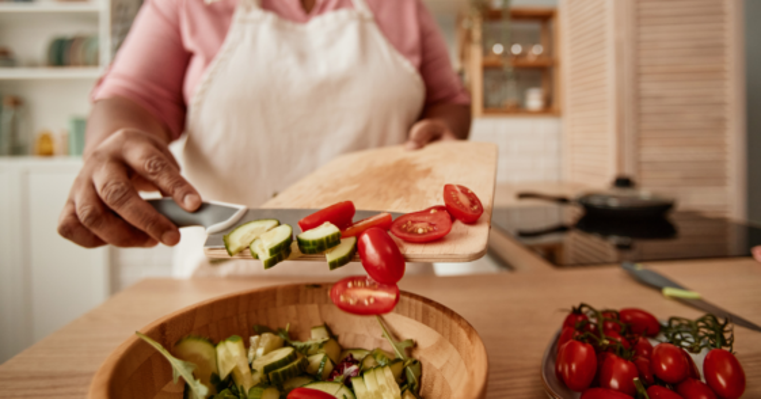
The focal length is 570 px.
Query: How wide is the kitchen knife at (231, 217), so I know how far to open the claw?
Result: approx. 39 millimeters
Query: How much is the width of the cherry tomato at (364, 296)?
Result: approx. 28 millimeters
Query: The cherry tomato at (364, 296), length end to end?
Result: approx. 50 millimeters
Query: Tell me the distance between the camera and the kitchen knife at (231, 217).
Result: approx. 458 millimeters
